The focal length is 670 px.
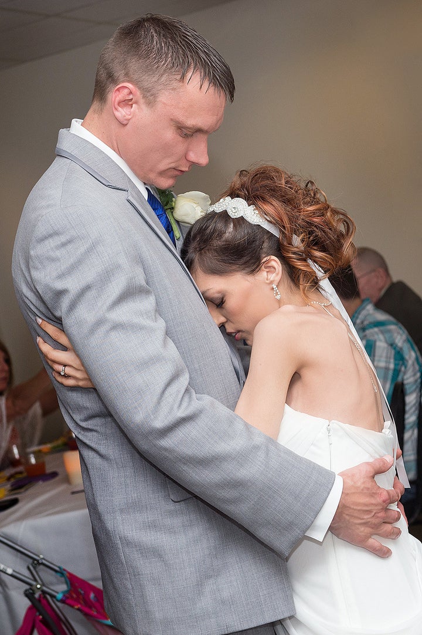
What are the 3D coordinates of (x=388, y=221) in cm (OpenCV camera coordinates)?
(130, -71, 493)

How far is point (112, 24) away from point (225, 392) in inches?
164

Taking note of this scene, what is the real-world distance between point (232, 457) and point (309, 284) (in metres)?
0.57

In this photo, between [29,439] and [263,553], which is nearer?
[263,553]

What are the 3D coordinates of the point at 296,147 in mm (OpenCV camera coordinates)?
(637, -1268, 5008)

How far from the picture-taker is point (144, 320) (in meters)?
1.23

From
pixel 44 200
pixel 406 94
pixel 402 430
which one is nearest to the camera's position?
pixel 44 200

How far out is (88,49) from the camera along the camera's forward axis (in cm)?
517

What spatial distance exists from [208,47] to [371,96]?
364 cm

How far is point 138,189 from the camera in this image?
1.54 metres

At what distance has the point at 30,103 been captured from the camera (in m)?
5.47

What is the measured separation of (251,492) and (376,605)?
449 millimetres

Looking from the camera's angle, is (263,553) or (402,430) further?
(402,430)

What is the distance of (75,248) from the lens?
4.06 feet

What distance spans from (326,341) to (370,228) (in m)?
3.64

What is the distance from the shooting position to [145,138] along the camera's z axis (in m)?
1.51

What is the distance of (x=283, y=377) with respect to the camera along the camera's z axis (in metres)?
1.45

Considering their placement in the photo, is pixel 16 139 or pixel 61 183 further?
pixel 16 139

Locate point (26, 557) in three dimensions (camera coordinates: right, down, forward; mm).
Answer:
(-694, 900, 2514)

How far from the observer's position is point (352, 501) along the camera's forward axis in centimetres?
134

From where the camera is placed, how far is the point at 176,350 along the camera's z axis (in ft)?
4.10

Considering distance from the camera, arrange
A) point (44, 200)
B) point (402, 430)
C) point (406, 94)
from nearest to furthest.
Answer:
point (44, 200) → point (402, 430) → point (406, 94)

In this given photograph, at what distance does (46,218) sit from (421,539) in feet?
11.5
